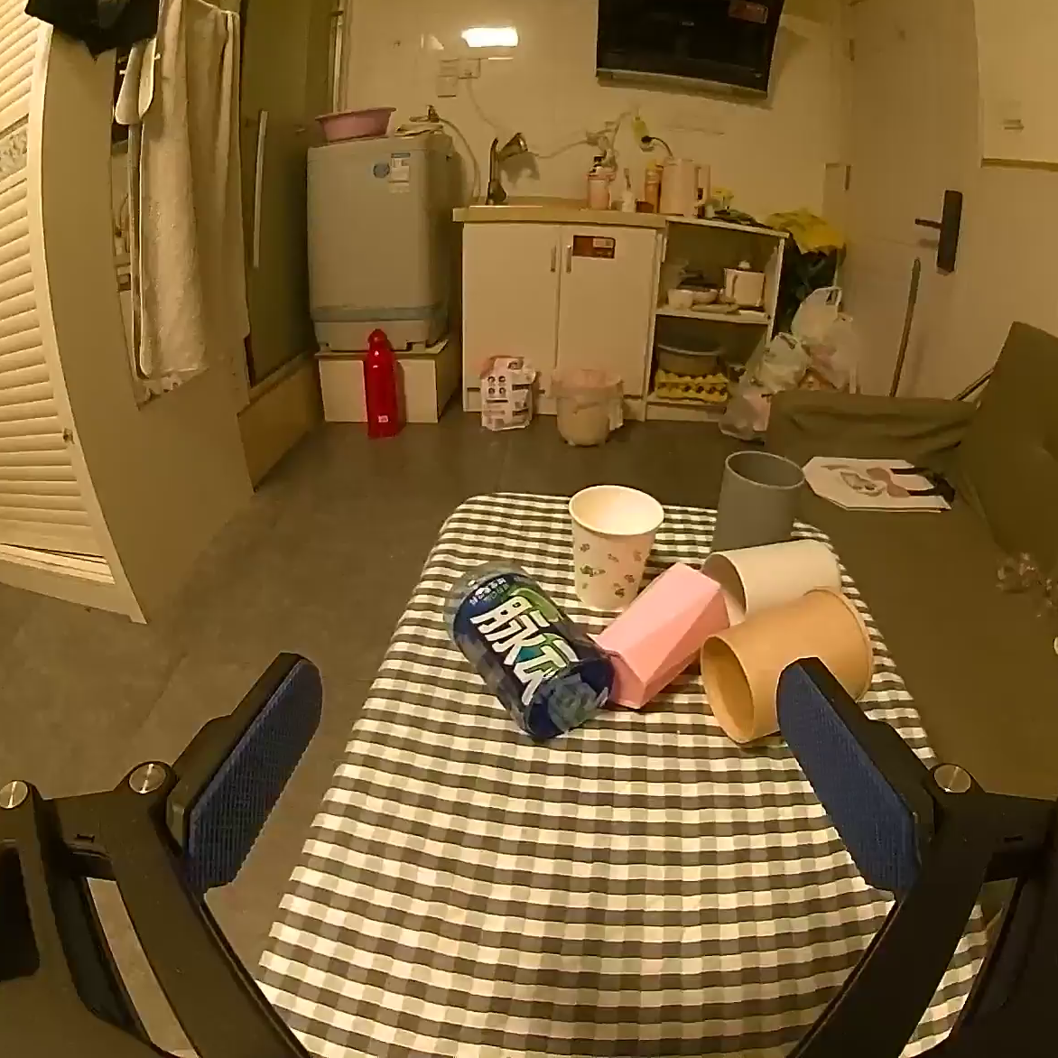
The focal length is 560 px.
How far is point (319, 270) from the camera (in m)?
1.761
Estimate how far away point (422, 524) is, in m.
1.457
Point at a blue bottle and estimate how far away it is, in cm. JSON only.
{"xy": [528, 657], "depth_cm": 30.6}
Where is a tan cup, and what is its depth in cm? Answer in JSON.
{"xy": [797, 634], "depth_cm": 30.1}
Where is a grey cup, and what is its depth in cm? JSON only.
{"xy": [758, 504], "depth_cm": 42.6}
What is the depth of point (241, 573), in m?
1.214
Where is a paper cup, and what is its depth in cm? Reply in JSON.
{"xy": [614, 542], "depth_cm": 39.7}
